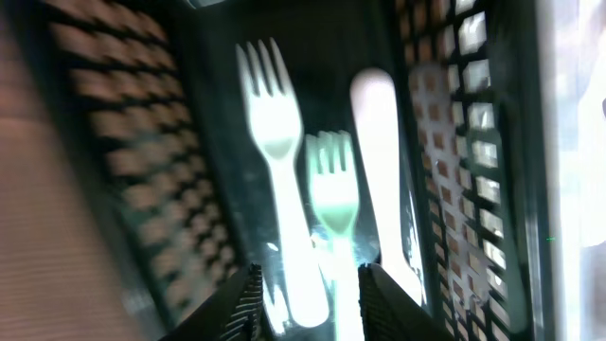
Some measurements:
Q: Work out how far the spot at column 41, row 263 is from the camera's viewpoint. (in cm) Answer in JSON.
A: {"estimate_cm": 18.6}
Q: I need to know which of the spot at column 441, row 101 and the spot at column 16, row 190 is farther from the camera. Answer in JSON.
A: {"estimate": "spot at column 16, row 190"}
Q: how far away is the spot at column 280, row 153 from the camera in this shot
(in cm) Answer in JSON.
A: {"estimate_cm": 16.2}
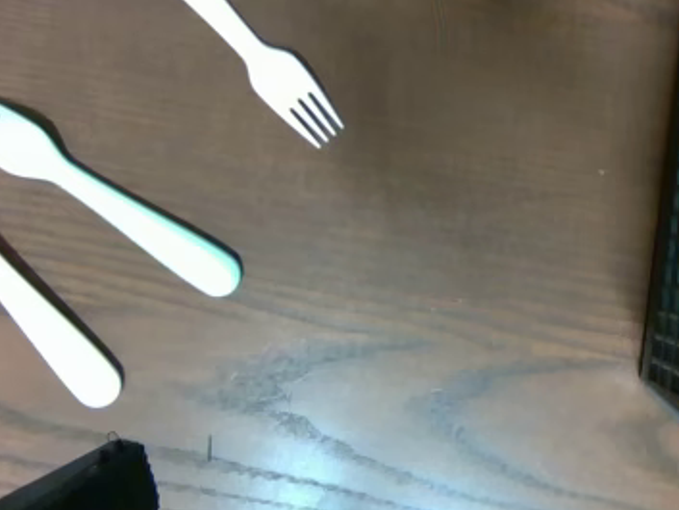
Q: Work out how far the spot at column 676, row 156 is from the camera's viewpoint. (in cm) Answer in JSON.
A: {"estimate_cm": 29.8}
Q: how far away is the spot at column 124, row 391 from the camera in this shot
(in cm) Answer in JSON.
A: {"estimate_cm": 33.1}
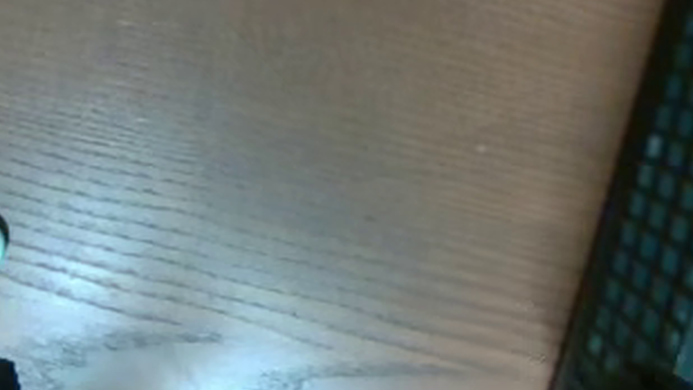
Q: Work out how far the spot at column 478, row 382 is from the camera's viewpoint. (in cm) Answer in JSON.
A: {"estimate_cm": 33.7}
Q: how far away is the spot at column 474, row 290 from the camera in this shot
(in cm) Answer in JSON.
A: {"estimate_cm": 32.3}
